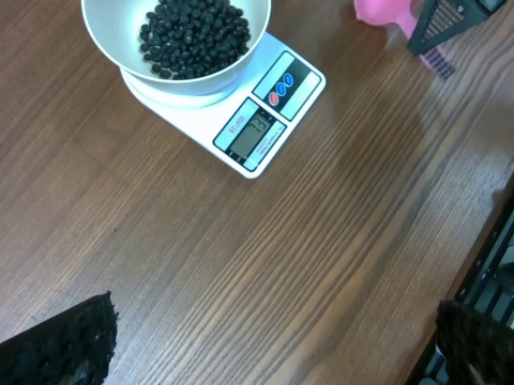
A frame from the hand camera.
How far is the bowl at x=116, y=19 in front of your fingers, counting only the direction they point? roughly 30.9 centimeters
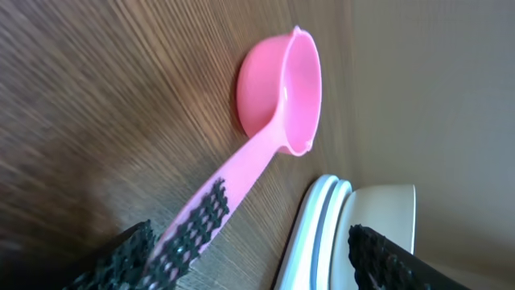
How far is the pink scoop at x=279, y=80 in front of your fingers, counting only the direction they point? roughly 5.8 centimeters
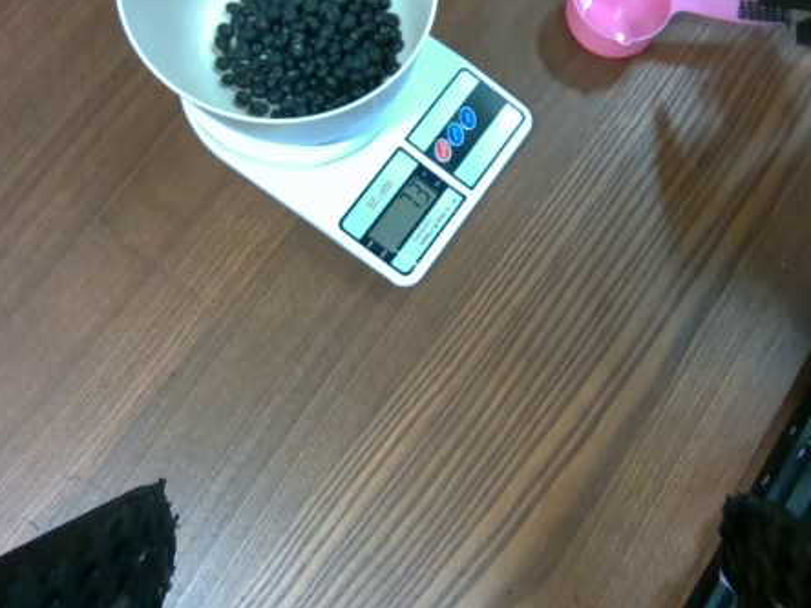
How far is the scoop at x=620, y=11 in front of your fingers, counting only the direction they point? roughly 39.9 centimeters
